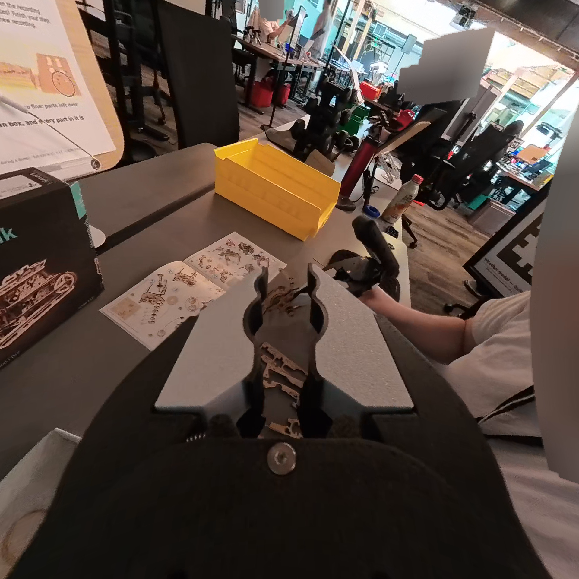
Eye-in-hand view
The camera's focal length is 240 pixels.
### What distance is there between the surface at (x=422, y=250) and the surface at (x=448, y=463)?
about 2874 mm

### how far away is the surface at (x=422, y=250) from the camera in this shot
about 2546 mm

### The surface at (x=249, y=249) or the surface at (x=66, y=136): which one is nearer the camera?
the surface at (x=66, y=136)

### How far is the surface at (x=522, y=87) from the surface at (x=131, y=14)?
about 6344 mm

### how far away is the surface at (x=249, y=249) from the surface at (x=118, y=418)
about 478 mm

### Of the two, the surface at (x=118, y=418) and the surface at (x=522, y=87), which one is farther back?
the surface at (x=522, y=87)

